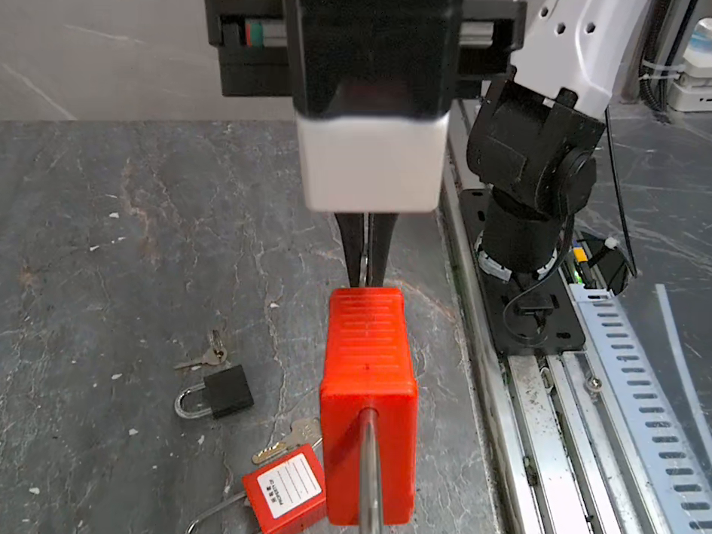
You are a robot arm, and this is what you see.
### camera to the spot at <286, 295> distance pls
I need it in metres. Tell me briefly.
0.434 m, roughly.

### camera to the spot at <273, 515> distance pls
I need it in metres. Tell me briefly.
0.279 m, roughly.

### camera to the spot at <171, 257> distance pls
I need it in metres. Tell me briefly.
0.471 m, roughly.

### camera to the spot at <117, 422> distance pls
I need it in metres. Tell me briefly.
0.347 m, roughly.

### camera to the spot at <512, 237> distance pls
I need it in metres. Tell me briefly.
0.403 m, roughly.

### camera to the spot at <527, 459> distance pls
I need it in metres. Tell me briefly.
0.328 m, roughly.

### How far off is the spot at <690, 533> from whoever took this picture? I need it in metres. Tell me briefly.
0.283 m, roughly.

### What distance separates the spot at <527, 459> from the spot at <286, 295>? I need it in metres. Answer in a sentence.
It comes to 0.226 m.

